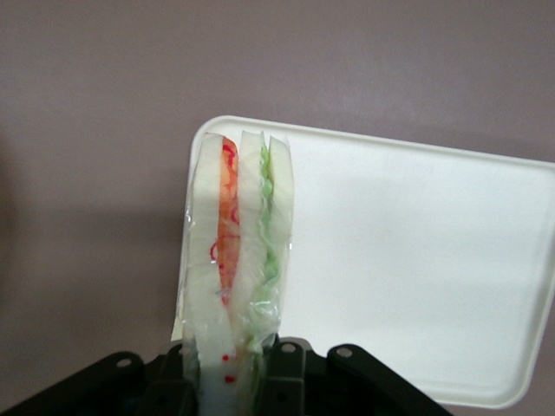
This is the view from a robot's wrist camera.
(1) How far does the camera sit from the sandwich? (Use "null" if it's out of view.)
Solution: 0.127 meters
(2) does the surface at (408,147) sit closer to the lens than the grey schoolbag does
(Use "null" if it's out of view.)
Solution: null
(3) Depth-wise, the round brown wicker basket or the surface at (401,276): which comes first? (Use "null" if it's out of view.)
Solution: null
